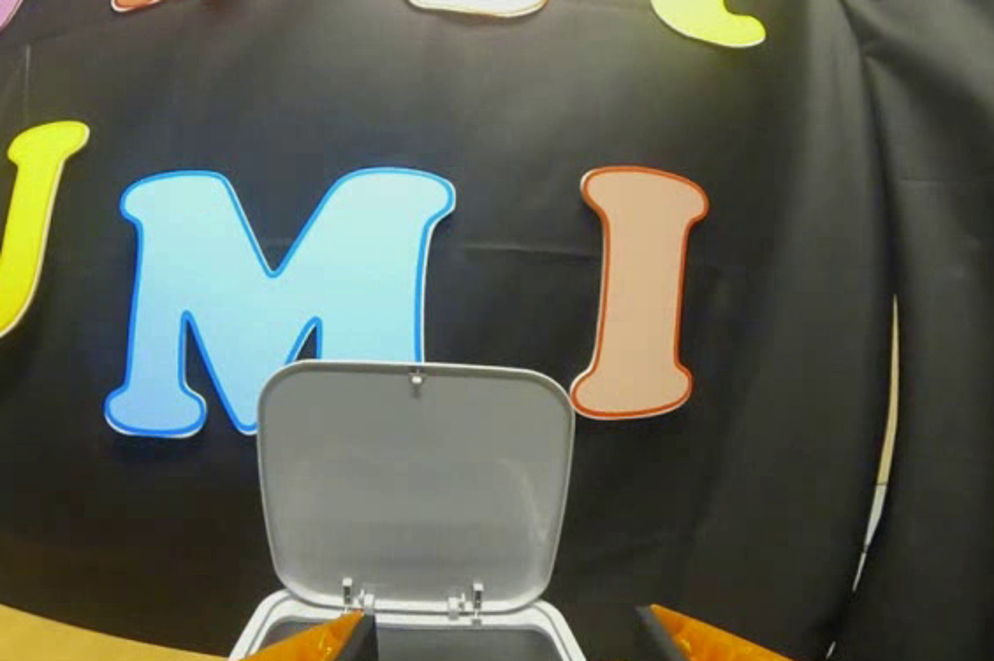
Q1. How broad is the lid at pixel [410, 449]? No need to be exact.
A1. 19 cm

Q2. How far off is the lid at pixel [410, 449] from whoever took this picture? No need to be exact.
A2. 33 cm

